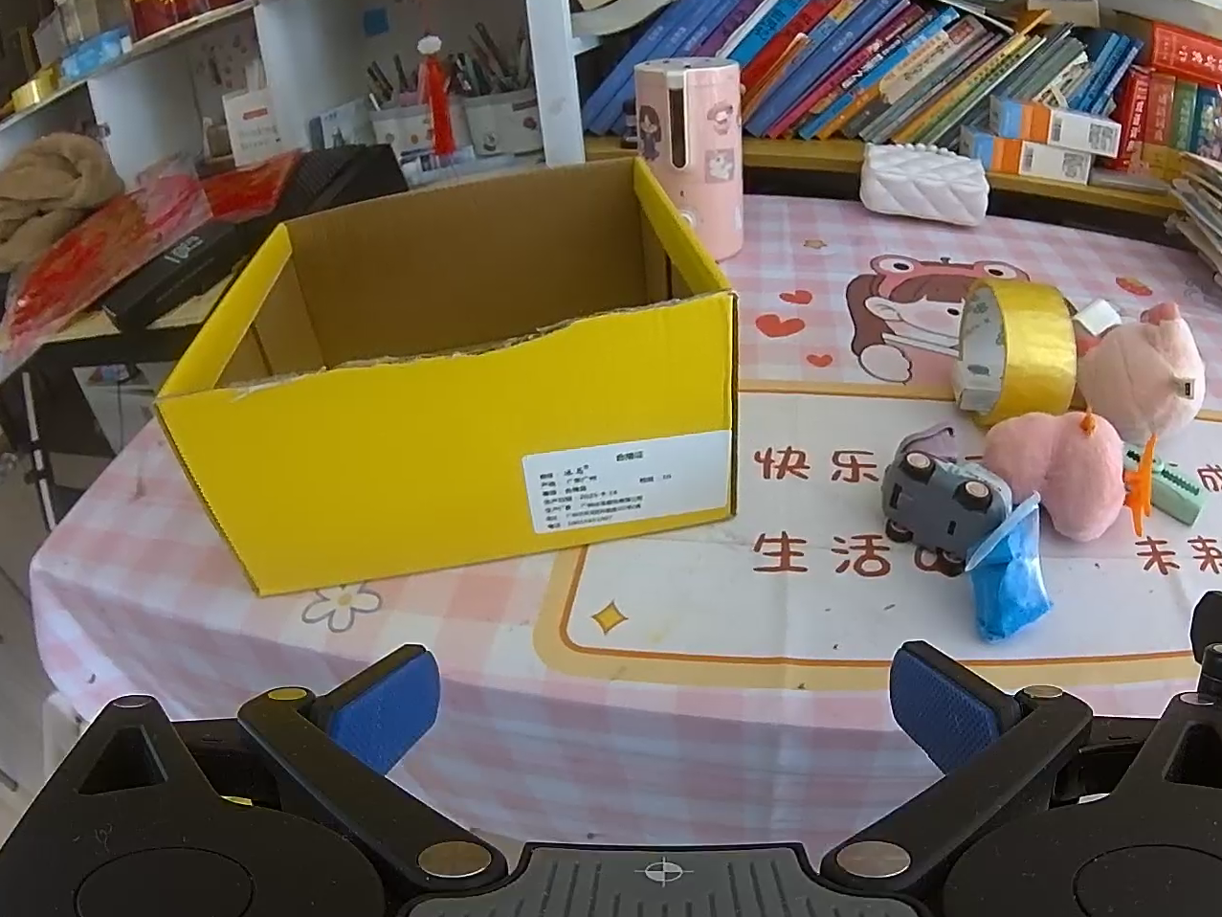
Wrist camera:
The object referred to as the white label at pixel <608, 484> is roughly 9 cm long.
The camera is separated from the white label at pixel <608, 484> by 31 cm.
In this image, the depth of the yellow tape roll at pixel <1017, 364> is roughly 33 cm.
